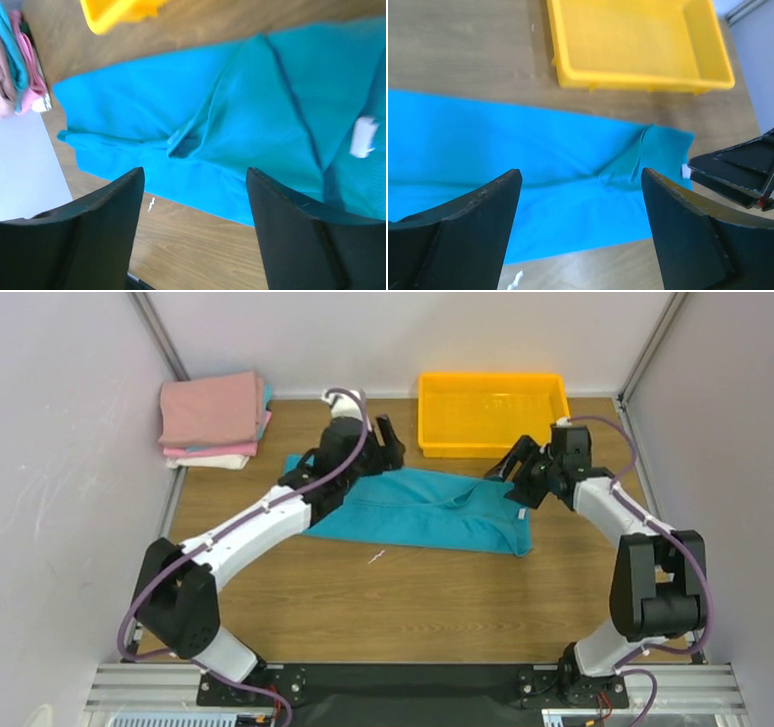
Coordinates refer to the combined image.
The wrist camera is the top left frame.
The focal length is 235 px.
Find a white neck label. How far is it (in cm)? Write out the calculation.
Pixel: (363, 136)
Endpoints: (358, 157), (368, 116)
Size in pixels = √((368 − 358)² + (157 − 116)²) = 42 px
Real size ≈ 3.1 cm
Distance from the camera = focal length × real size / size in pixels = 235 × 3.1 / 42 = 17.3 cm
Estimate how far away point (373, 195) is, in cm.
18.2
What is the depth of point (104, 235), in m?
0.085
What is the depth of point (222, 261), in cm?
35.5
